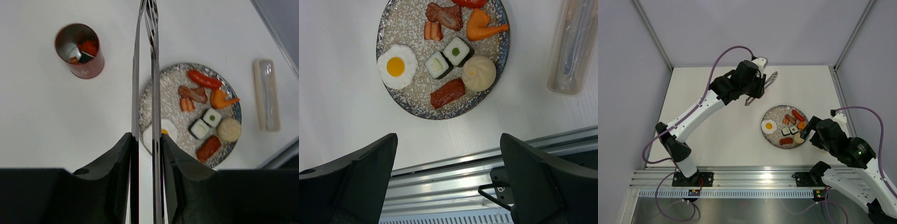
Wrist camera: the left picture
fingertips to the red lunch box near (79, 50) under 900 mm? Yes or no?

yes

